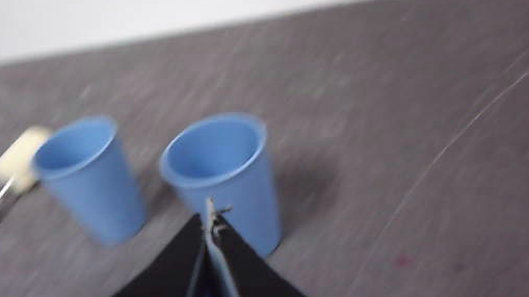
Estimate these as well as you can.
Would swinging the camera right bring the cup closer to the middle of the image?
no
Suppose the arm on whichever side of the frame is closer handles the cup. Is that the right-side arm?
no
